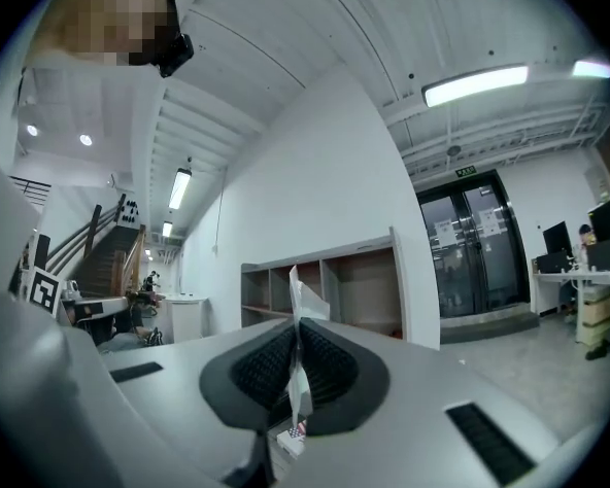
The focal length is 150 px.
### what is distance of the surface at (202, 250) to the camera
Report lengths in inches.
About 88.9 inches.

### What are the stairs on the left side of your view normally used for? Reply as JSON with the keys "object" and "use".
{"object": "stairs", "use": "walking up or down between floors"}

### what depth is the surface at (334, 207) at
Report lengths in inches.
About 28.2 inches.

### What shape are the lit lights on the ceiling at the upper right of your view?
They are long, narrow bars.

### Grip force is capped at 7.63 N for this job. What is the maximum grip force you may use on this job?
7.63 N

### how far away is the notices seen at (445, 232) from the camera in this shot
Report lengths in inches.
About 89.1 inches.

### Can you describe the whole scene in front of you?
I'm in a white-walled indoor workspace with bright ceiling lights, and dark gripper jaws are in front of me with a thin, pale, crumpled-looking item between them. Behind that is an open shelving unit with compartments against a tall white wall. There is a staircase on the left, and dark-framed doors and desks are on the right.

### How far is the surface at (284, 211) from where the picture was taken (inches)?
About 37.8 inches.

